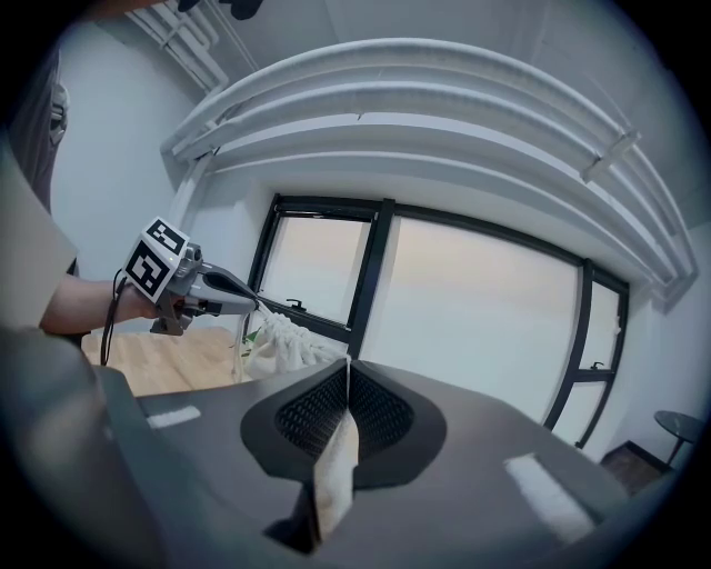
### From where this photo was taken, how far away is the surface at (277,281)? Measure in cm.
121.3 centimeters

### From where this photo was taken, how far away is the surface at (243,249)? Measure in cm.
108.4 centimeters

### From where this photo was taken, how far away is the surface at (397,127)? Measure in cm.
66.2 centimeters

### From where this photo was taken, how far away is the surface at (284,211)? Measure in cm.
121.3 centimeters

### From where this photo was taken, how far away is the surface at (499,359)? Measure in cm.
81.8 centimeters

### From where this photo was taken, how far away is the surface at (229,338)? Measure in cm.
78.6 centimeters

